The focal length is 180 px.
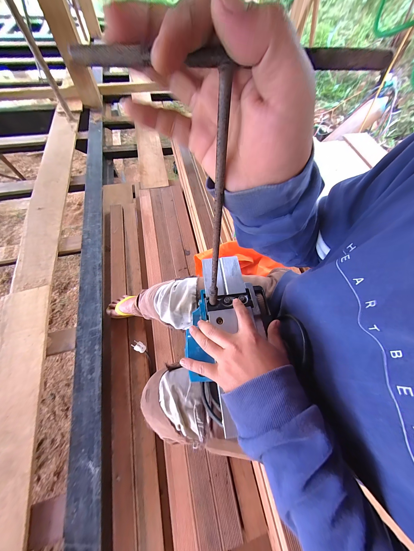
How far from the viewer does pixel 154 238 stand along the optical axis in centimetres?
102.7

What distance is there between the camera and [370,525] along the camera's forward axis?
160mm

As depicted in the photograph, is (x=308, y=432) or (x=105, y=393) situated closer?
(x=308, y=432)

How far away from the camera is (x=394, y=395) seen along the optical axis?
0.159 m

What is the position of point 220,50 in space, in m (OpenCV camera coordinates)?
(0.007, -0.120, 0.096)

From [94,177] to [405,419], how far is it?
1578 millimetres

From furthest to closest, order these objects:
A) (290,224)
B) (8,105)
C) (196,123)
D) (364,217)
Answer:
1. (8,105)
2. (364,217)
3. (290,224)
4. (196,123)

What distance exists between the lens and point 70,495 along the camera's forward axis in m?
0.543

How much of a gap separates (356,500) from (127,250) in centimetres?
107.3

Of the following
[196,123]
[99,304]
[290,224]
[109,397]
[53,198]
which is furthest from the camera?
[53,198]

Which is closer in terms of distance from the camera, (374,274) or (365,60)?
(365,60)

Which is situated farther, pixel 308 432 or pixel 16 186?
pixel 16 186

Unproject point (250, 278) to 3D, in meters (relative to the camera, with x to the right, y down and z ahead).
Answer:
(0.106, 0.007, 0.438)

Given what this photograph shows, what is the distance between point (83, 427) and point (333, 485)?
773 mm

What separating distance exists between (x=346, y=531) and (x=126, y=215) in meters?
1.325

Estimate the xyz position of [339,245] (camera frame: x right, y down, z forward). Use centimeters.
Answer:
(17.6, -4.0, 24.0)

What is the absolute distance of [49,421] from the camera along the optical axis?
1299mm

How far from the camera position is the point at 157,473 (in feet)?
2.061

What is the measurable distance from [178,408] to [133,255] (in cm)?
82.8

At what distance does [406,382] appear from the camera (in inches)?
6.07

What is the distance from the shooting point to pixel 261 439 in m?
0.183

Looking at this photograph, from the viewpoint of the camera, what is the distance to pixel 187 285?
0.419m

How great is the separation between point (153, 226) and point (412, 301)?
3.611 feet
